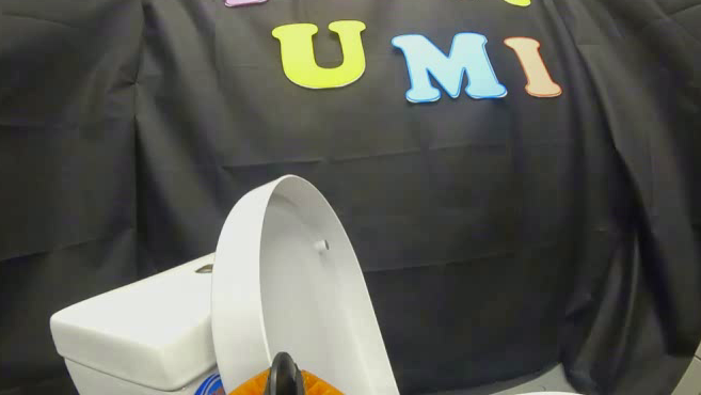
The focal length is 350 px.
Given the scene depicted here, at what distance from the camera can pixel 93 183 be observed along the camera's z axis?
2.538 feet

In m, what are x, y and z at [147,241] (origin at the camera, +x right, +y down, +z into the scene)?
(-0.607, 0.144, 0.919)

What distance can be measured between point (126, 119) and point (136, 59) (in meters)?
0.289

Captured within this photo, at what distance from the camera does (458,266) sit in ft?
3.556

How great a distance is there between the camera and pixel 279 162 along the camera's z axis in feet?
3.470

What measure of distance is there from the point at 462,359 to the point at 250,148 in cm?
108.6

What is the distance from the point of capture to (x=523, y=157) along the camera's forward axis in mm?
1147

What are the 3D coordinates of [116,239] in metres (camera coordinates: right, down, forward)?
(-0.648, 0.123, 0.813)

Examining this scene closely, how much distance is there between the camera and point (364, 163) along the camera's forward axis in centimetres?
109.5

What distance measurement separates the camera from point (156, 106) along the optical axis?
0.981 meters

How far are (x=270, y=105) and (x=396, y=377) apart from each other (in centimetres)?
112.8

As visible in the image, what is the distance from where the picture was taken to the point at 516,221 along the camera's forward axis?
111.9cm

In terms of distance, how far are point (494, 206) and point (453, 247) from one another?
21.5 centimetres

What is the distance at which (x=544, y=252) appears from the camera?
44.10 inches

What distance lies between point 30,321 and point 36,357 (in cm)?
10.2

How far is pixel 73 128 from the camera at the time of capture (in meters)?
0.728

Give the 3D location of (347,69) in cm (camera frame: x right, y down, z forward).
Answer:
(0.3, -50.9, 114.6)

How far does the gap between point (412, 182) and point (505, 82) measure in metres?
0.608
